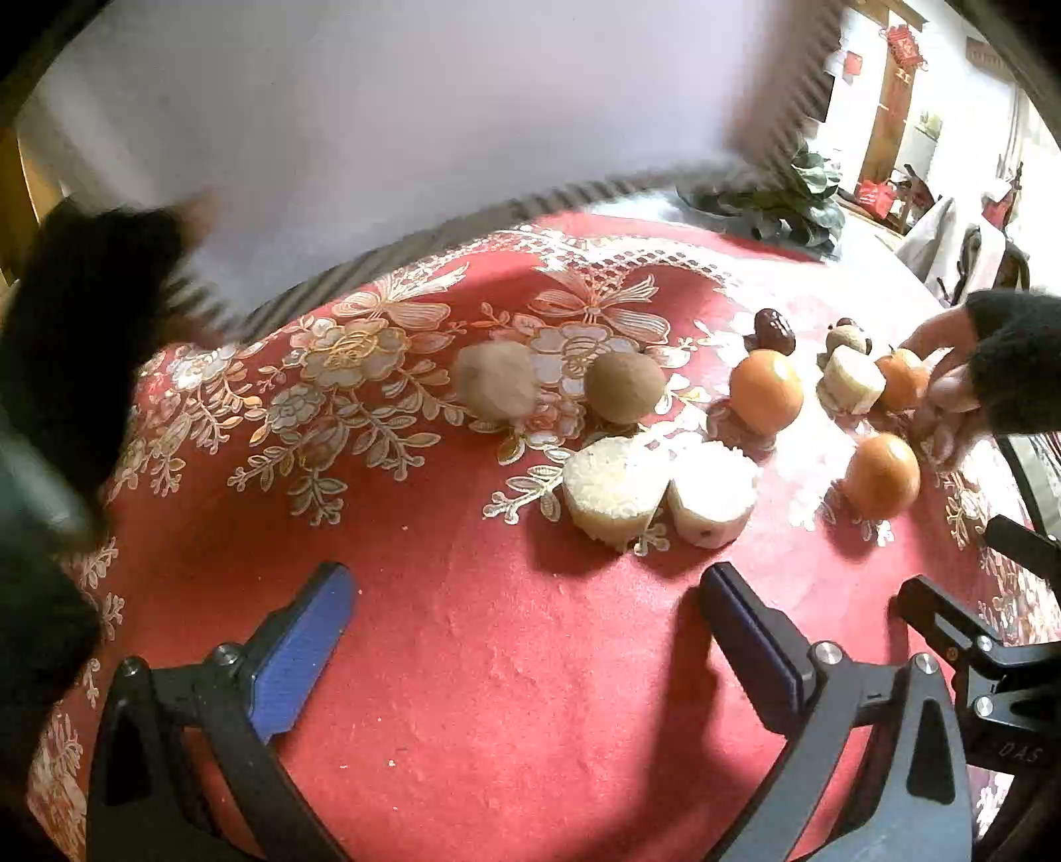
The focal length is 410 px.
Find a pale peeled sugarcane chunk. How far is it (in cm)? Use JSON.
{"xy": [617, 480], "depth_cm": 11.2}
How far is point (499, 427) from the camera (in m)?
0.15
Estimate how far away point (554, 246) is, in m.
0.23
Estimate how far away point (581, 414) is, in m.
0.15
